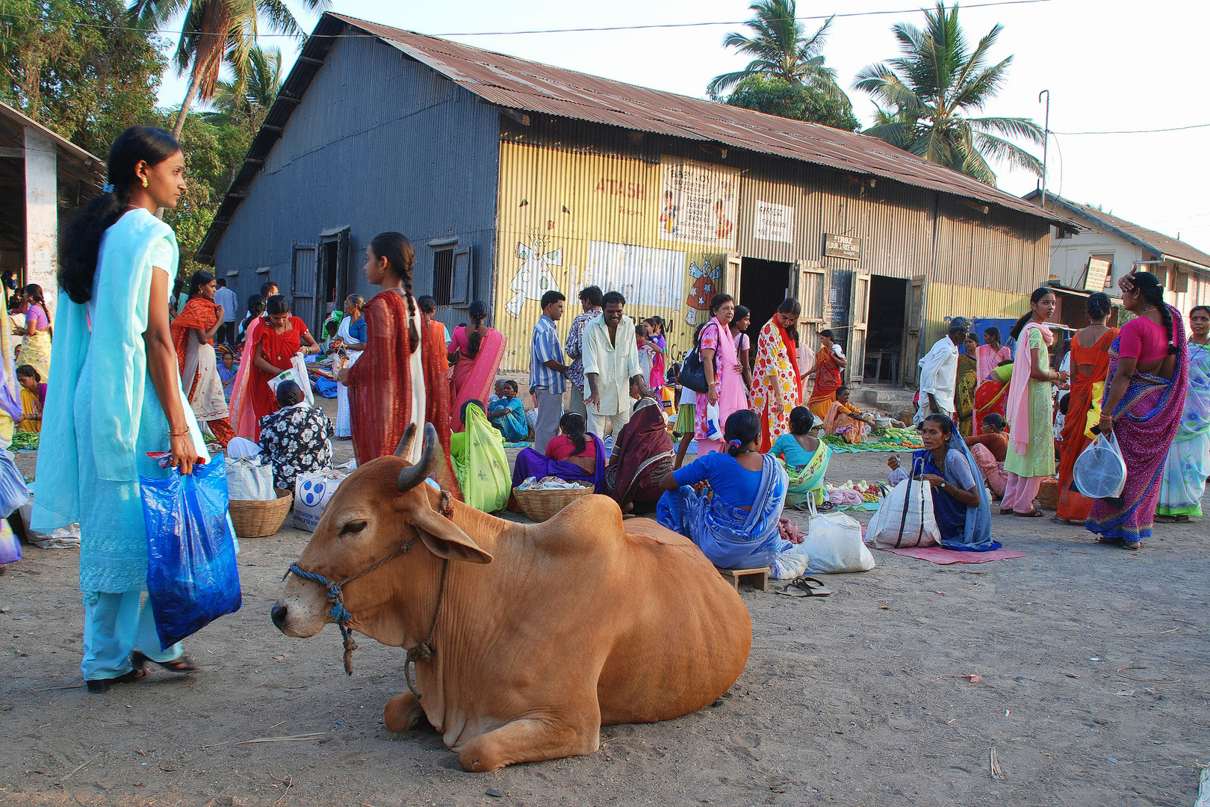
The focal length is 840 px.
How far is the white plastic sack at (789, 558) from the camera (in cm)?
529.7
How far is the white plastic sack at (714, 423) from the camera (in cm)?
803.9
